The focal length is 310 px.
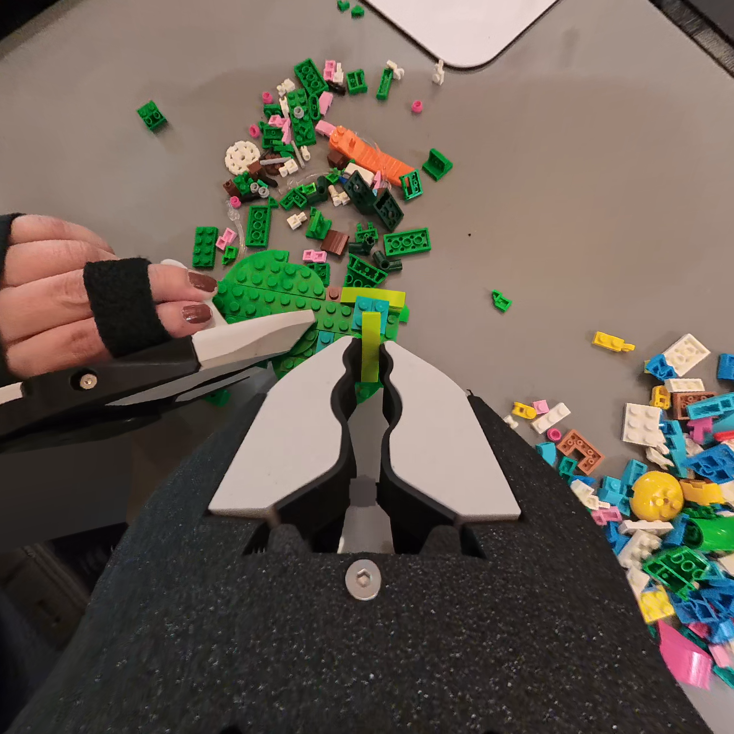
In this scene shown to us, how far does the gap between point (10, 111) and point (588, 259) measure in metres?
0.501

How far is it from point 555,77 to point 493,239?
0.136m

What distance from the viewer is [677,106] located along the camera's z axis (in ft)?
0.713

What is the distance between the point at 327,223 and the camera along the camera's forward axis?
229 millimetres

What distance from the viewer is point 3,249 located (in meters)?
0.125

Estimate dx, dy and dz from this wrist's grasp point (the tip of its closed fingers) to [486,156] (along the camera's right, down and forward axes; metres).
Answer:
(0.088, -0.145, 0.084)

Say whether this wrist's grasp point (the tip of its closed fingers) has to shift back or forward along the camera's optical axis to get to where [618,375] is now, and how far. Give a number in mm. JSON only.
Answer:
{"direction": "forward", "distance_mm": 55}

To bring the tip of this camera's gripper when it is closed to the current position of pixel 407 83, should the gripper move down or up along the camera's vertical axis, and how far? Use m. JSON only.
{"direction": "up", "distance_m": 0.212}

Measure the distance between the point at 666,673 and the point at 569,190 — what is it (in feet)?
0.860

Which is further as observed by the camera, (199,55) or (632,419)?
(199,55)

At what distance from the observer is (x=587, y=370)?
201 millimetres

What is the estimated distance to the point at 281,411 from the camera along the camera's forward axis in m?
0.087

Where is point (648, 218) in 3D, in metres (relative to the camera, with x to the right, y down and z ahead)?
(0.192, -0.101, 0.209)

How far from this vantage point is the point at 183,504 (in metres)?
0.064

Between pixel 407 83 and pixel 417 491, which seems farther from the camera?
pixel 407 83

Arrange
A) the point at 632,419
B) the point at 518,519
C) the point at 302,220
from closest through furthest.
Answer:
the point at 518,519
the point at 632,419
the point at 302,220

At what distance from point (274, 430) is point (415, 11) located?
0.346m

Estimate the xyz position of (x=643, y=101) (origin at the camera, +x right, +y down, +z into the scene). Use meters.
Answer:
(0.198, -0.190, 0.220)

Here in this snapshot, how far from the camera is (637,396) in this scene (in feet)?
0.642

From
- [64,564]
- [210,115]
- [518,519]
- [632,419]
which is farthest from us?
[210,115]

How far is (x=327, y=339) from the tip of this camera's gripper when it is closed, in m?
0.025

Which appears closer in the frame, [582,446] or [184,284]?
[184,284]

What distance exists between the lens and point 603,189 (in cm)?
21.5

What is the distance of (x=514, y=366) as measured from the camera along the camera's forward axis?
0.206 metres

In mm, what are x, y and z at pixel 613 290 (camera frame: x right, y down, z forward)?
(164, -51, 206)

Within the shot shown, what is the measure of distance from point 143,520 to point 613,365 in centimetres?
24.9

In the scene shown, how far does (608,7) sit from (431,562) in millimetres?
392
